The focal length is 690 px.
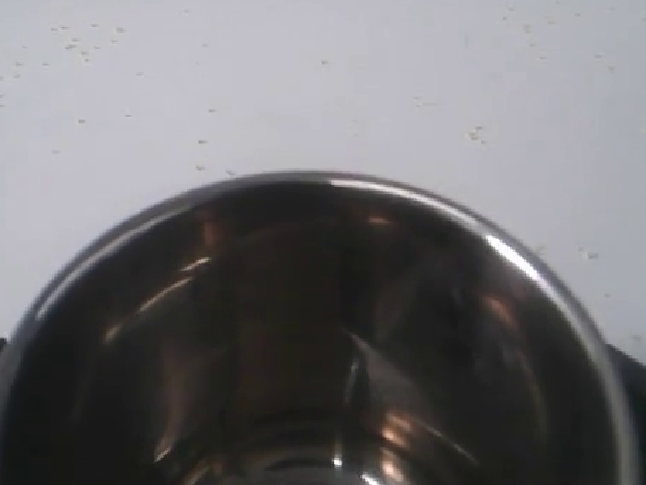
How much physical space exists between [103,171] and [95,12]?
105 millimetres

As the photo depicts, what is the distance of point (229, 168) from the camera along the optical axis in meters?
0.214

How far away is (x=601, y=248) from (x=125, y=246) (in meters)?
0.145

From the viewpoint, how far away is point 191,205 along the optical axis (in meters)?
0.091

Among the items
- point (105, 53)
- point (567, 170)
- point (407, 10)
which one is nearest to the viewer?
point (567, 170)

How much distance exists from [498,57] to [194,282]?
0.631 feet

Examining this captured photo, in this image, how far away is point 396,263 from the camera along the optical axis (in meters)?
0.098

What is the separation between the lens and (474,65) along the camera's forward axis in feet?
0.827

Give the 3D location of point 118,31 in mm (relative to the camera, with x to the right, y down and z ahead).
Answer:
(-83, -85, 272)

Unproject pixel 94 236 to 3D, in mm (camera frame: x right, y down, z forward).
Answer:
(-65, -2, 194)

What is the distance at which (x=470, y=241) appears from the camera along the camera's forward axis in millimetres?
89

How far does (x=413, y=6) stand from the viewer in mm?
282

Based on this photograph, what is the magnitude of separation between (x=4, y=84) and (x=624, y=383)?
9.00 inches

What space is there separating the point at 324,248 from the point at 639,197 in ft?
0.464

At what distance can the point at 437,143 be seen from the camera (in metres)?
0.223

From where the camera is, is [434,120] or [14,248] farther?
[434,120]

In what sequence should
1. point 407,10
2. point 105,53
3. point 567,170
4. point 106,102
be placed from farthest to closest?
point 407,10
point 105,53
point 106,102
point 567,170

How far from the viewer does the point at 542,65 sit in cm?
25.2

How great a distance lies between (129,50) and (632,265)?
7.43 inches

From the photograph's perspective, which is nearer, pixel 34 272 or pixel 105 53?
pixel 34 272

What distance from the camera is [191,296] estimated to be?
10.0 cm

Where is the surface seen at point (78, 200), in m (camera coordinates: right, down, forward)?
(-0.074, -0.013, 0.205)
